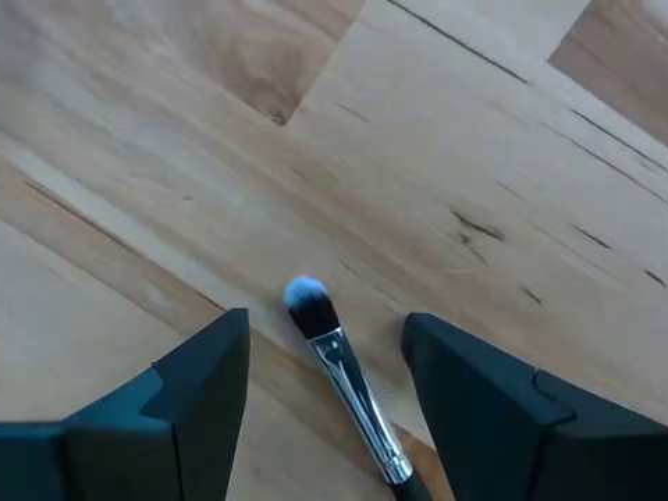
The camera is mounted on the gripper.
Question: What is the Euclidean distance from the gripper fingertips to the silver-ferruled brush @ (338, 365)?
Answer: 0.8 centimeters.

